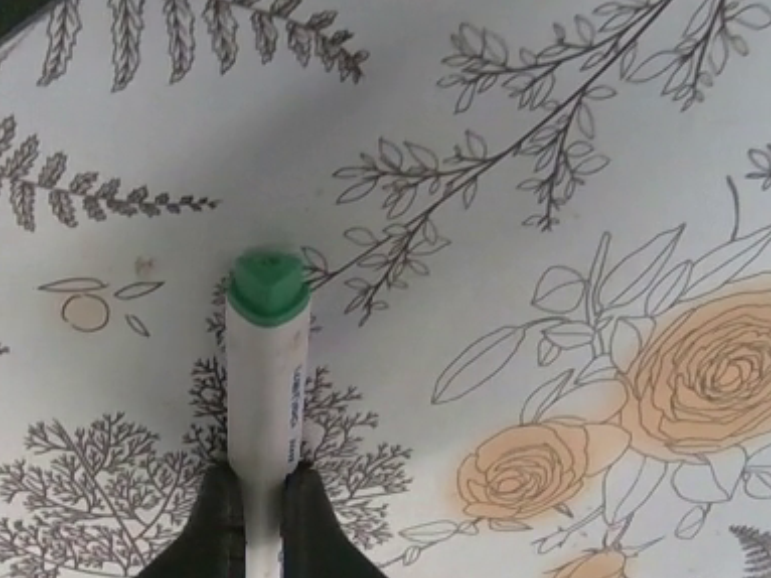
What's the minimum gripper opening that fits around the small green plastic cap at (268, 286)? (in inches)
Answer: ~0.5 in
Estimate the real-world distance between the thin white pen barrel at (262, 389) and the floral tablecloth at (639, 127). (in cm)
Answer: ~6.9 cm
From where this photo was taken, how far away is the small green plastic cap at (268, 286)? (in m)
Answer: ~0.118 m
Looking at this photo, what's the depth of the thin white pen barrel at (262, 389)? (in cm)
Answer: ~12.7 cm
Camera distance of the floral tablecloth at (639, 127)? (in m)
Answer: ~0.117 m
